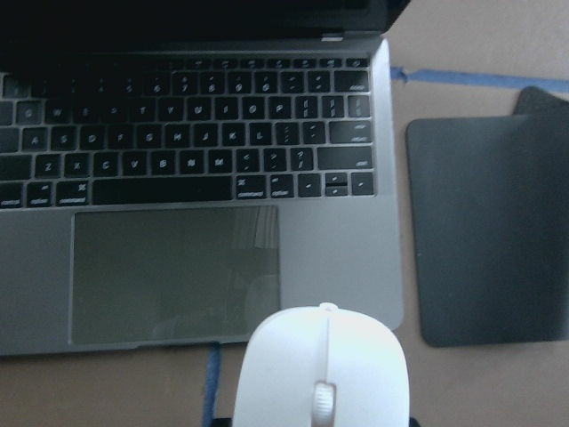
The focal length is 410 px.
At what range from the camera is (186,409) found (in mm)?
275

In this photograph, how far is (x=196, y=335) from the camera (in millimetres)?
278

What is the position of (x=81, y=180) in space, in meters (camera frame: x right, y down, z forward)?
(-0.139, -0.024, 0.283)

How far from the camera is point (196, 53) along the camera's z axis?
30.0 cm

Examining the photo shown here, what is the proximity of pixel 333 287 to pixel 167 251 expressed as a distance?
0.385 feet

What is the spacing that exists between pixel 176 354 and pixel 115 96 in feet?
0.603

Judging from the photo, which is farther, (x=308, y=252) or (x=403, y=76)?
(x=403, y=76)

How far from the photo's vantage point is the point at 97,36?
11.47 inches

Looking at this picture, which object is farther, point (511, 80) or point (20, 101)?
point (511, 80)

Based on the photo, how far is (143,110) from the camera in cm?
29.1

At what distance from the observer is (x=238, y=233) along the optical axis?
0.287 meters

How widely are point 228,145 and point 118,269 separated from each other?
0.113 m

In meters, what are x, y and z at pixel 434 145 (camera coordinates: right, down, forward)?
(0.111, -0.053, 0.309)

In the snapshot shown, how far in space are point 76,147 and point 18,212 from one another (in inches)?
2.26

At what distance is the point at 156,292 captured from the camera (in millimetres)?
279

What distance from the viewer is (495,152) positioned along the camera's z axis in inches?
12.23

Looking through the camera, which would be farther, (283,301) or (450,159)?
(450,159)

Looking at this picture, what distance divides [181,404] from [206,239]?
0.363 feet

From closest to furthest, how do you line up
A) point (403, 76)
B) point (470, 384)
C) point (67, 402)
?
point (67, 402) → point (470, 384) → point (403, 76)

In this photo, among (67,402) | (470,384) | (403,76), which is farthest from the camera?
(403,76)

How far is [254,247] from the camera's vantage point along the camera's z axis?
28.7 centimetres

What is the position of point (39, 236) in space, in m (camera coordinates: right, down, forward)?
(-0.164, 0.014, 0.276)

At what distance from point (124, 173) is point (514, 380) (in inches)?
12.23
